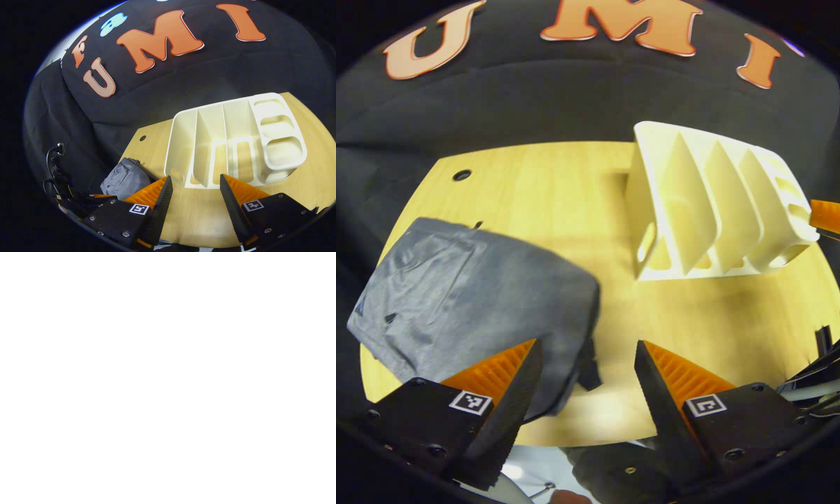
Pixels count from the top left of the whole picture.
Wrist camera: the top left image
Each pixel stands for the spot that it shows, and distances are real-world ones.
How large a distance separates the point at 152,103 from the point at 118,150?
69.1cm

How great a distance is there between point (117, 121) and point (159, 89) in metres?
0.512

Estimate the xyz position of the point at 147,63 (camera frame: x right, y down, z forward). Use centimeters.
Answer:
(-11.1, -32.9, 46.3)

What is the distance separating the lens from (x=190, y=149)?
1.271ft

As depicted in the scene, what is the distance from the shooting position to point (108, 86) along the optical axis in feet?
2.048

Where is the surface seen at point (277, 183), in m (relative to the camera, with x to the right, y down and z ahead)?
(0.268, 0.170, 0.154)

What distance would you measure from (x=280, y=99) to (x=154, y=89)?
21.65 inches

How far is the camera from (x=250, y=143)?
0.295 metres

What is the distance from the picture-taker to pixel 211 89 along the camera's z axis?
493 millimetres

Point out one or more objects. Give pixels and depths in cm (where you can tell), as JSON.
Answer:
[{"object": "bookshelf", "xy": [234, 140], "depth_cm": 34.5}, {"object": "schoolbag", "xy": [124, 179]}]

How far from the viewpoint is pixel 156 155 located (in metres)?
0.536

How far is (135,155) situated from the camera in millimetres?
642

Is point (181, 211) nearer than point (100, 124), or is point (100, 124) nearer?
point (181, 211)

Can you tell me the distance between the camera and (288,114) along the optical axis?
139 mm

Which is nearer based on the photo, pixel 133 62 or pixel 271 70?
pixel 271 70

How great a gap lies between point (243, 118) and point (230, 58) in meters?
0.297

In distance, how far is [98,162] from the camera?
34.43 inches

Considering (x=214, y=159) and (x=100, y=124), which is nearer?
(x=214, y=159)
